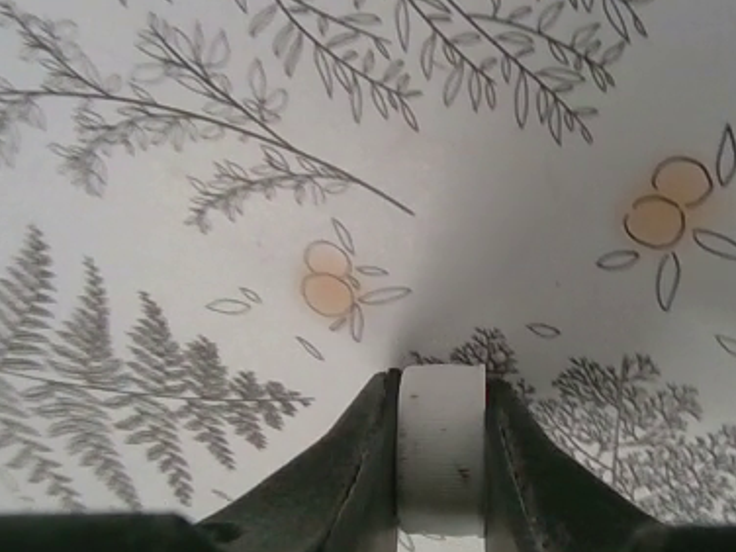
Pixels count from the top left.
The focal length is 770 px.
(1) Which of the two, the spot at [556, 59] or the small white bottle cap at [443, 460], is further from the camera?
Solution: small white bottle cap at [443, 460]
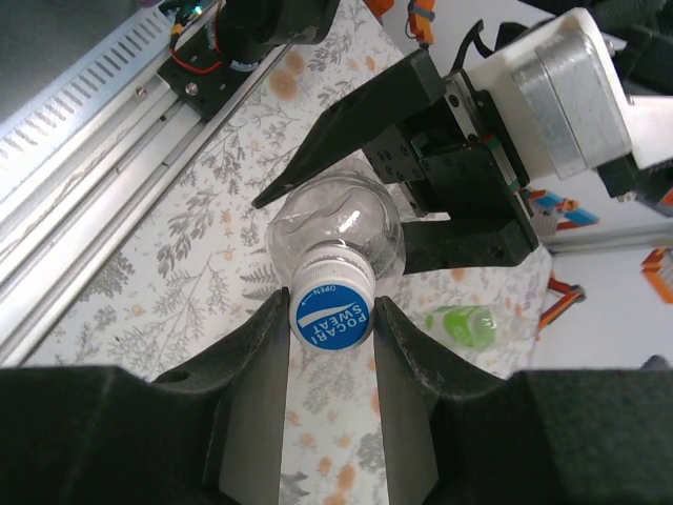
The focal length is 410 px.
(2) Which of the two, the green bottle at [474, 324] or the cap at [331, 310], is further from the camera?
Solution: green bottle
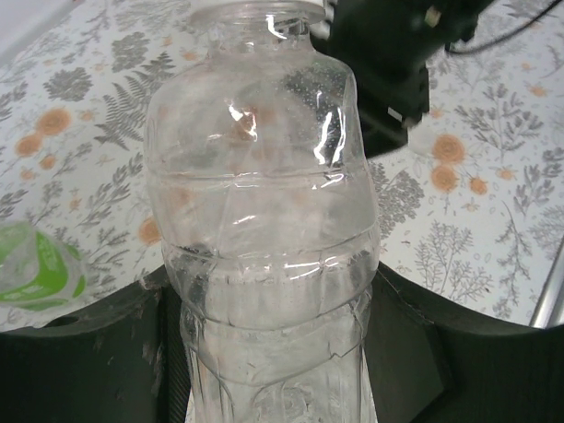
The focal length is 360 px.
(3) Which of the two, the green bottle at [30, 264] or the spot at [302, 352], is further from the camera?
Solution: green bottle at [30, 264]
